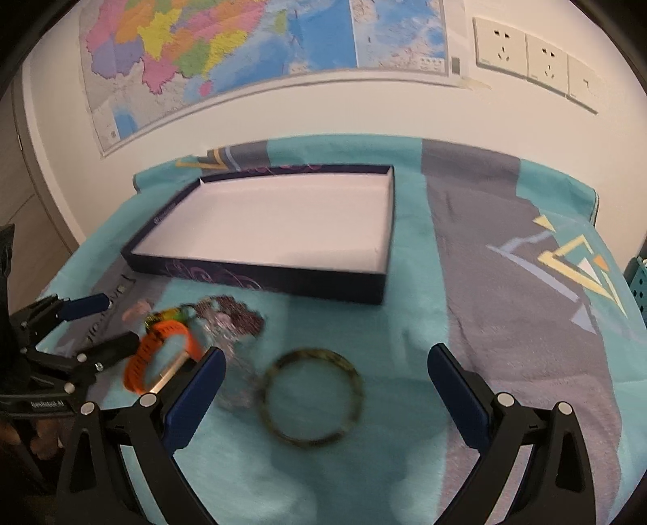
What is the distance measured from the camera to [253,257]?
0.227m

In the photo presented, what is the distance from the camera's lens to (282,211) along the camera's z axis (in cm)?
27.6

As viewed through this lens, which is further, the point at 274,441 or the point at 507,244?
the point at 507,244

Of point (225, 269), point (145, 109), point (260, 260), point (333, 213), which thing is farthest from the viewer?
point (145, 109)

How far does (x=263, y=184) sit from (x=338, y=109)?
170mm

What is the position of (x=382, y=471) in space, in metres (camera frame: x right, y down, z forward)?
(0.030, 0.101, 0.098)

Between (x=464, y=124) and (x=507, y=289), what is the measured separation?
277 millimetres

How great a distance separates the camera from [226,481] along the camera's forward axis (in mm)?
99

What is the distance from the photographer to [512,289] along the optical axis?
16.3 centimetres

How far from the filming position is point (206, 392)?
0.281ft

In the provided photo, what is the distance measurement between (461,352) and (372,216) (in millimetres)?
164

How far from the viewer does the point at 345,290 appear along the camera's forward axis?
0.170 metres

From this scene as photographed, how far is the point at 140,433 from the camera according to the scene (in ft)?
0.147

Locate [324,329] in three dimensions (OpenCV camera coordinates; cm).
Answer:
(0.0, 3.4, 16.6)

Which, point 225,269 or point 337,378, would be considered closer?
point 337,378

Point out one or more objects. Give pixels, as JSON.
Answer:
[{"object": "map", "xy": [242, 49]}, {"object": "bangle", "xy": [313, 397]}]

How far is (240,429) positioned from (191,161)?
0.511m

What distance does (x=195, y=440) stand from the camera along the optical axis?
116mm
